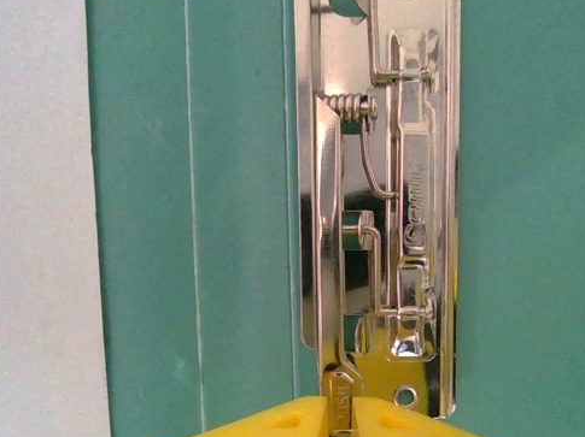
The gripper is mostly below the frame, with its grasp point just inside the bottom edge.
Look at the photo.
The folder located at (x=580, y=228) sideways from the fingers: how far?
5 cm to the right.
vertical offset of the shiny metal clip located at (x=381, y=228) from the tool axis in the end effector's frame?
4 cm up.
